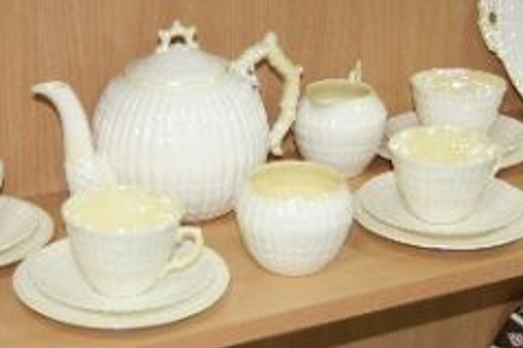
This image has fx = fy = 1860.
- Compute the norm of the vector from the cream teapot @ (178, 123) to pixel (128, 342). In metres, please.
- 0.2 m
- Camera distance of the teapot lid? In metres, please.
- 1.5 m
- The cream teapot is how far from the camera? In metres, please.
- 1.5 m
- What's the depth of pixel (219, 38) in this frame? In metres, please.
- 1.6 m
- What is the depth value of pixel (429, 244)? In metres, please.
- 1.5 m
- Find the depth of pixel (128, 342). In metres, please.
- 1.4 m
